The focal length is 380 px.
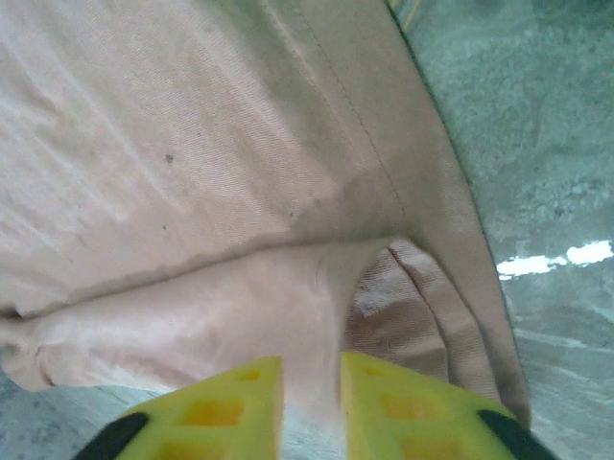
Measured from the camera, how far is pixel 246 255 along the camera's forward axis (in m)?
0.166

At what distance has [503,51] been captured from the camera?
0.271ft

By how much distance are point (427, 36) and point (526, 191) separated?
4.6 centimetres

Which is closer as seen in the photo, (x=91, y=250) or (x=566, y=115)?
(x=566, y=115)

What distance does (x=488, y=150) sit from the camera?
95 millimetres

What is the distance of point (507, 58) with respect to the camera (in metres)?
0.083

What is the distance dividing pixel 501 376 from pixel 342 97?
0.107m

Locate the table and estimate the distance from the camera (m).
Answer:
(552, 257), 0.100 m

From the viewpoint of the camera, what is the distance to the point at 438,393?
0.070 metres

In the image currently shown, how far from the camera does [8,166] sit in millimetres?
249

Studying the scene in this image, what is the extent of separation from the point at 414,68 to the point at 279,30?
0.041 m

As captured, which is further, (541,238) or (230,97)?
(230,97)

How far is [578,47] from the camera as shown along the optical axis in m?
0.076

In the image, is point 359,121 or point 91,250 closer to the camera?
point 359,121

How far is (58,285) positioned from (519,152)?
35.7cm

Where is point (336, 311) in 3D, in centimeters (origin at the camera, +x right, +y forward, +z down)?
(0.9, 12.5, 2.7)

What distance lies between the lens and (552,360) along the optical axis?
116 millimetres

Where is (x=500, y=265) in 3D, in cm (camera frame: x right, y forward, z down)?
(5.6, 10.9, 1.0)
